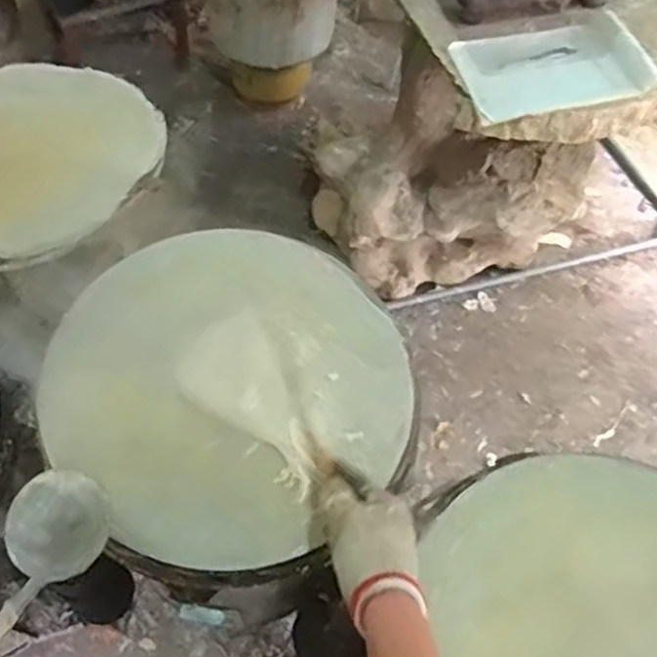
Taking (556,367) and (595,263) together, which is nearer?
(556,367)

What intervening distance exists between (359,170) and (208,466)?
111.4cm

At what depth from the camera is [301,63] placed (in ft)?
6.603

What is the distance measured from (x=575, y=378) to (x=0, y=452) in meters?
1.401

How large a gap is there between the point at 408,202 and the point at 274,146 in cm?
73.7

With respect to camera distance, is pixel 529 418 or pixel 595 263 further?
pixel 595 263

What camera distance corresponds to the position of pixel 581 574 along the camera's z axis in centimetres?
62.2

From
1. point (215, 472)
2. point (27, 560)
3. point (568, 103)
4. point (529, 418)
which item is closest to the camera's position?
point (27, 560)

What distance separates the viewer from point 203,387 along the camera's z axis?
0.685m

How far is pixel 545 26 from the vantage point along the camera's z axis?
1.251 metres

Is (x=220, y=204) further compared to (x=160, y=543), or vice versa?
(x=220, y=204)

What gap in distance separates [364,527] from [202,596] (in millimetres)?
209

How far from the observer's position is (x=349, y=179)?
5.386ft

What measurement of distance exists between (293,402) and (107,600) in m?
0.548

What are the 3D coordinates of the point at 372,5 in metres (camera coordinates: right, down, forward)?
(0.154, -1.190, 2.446)

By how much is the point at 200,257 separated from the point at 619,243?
5.085 ft

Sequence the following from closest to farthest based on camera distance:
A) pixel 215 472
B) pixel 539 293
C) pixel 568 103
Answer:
pixel 215 472 → pixel 568 103 → pixel 539 293

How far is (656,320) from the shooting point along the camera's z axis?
183.4 centimetres

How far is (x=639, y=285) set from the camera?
190.7 centimetres

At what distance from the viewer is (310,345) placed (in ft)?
2.391

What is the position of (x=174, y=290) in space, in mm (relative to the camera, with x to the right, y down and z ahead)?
(-173, -42, 724)

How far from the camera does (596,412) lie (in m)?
1.662

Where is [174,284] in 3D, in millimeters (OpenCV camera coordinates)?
(-174, -50, 728)
